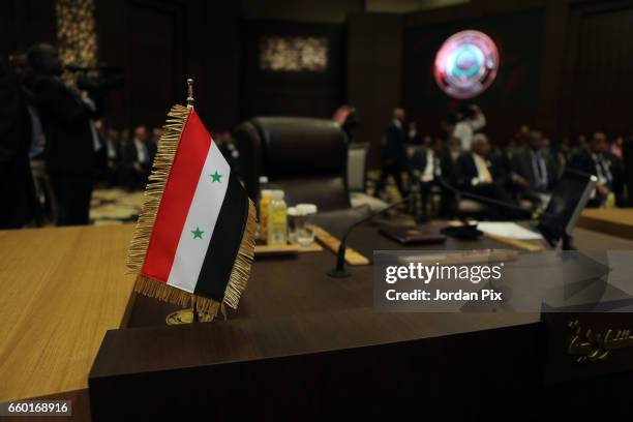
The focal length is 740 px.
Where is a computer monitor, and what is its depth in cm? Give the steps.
Position in the image: (566, 205)
Opposite edges: (547, 241), (583, 173)
Apparent span = √((583 − 547)² + (241 − 173)²) = 77 px
Real span ≈ 25.4 cm
Depth = focal length × real span / apparent span = 740 × 25.4 / 77 = 244.1 cm
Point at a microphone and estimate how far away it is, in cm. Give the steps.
Position in the image: (344, 238)
Opposite edges: (327, 273), (414, 193)
Apparent span = √((414 − 327)² + (273 − 193)²) = 118 px
Real span ≈ 33.6 cm
Depth = focal length × real span / apparent span = 740 × 33.6 / 118 = 210.7 cm
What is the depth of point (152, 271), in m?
1.603
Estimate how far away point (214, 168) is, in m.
1.684
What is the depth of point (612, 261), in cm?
178.0
